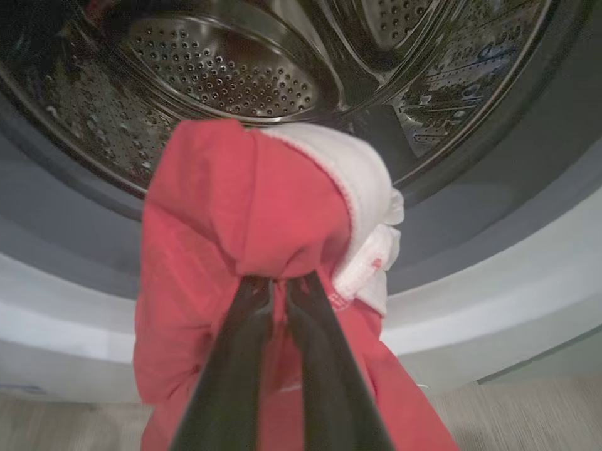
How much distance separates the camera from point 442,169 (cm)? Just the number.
21.0
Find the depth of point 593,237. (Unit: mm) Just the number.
163
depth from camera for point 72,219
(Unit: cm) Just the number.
17.5
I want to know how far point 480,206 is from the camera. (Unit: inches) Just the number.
7.0
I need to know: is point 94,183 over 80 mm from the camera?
yes
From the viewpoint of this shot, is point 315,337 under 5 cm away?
no
